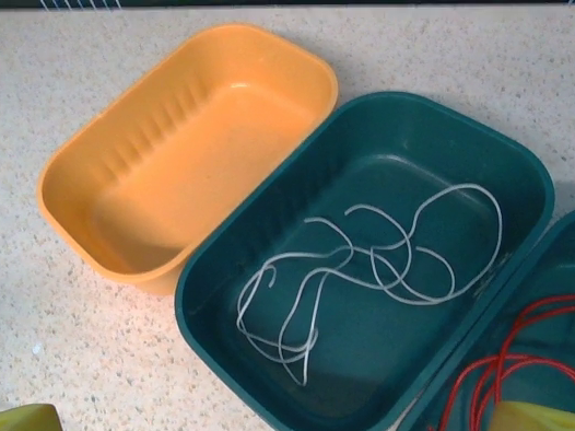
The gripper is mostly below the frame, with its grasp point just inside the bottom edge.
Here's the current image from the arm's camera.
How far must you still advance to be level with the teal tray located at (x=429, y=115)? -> Roughly 0.264 m
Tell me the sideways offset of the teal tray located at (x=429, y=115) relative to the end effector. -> Right 0.117 m
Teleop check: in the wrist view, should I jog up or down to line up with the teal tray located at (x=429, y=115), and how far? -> Up 0.033 m
